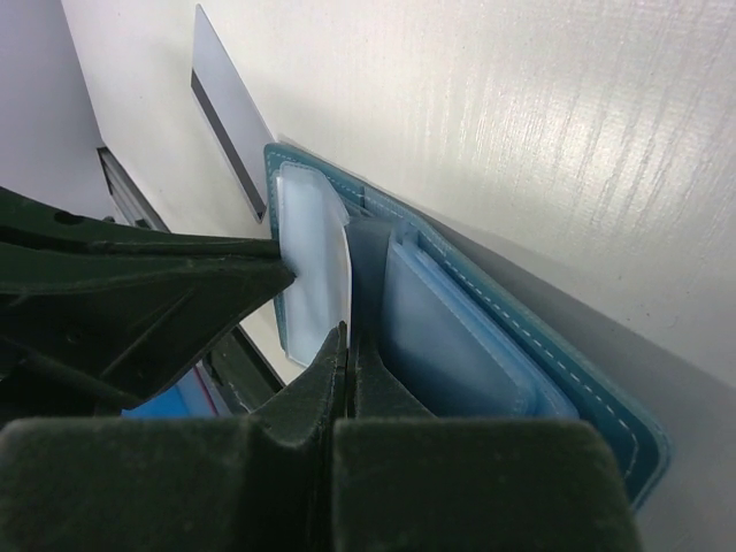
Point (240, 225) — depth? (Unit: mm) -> 242 mm
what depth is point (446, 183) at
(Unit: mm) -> 110 mm
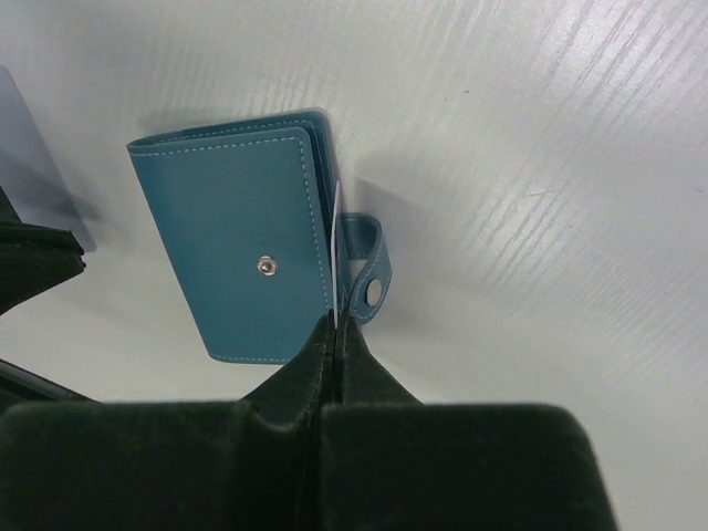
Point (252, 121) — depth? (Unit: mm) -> 163 mm
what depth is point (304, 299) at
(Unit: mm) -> 181 mm
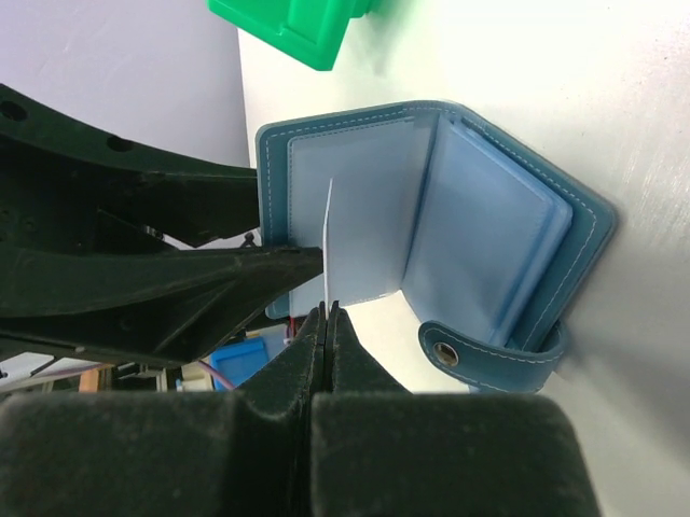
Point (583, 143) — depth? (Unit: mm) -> 118 mm
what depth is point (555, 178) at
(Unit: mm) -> 124 mm
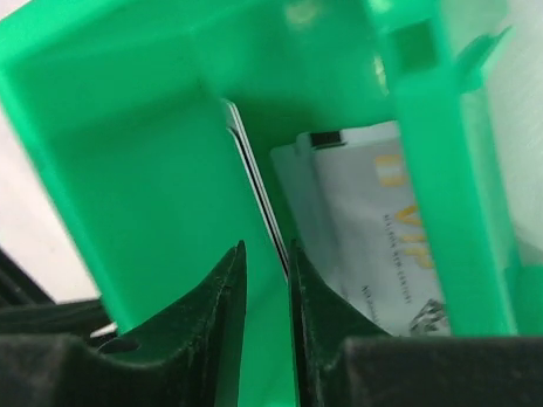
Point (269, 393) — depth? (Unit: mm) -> 185 mm
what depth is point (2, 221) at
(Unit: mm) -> 335 mm
